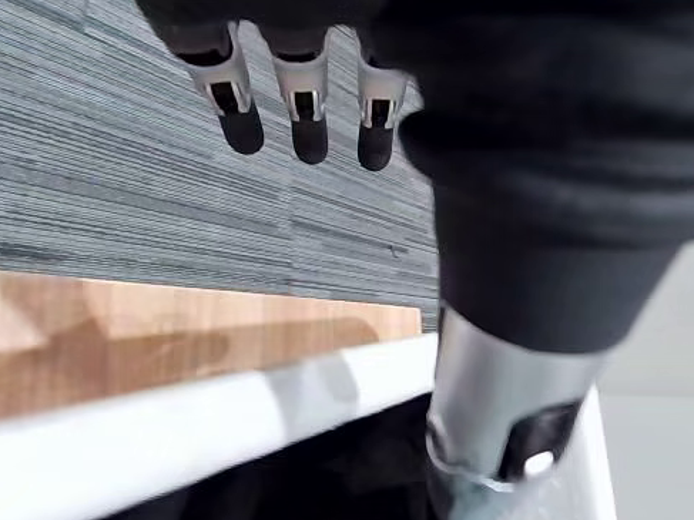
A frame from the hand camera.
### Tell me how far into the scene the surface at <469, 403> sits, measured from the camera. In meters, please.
Depth: 0.076 meters.

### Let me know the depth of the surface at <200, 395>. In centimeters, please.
About 14.4 centimeters from the camera.

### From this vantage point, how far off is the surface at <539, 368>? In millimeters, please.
Its depth is about 63 millimeters.

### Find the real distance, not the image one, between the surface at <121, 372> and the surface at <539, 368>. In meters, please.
About 0.158 meters, straight-line.

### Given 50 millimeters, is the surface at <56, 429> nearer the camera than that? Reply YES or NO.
NO.

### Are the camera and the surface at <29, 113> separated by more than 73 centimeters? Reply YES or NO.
NO.

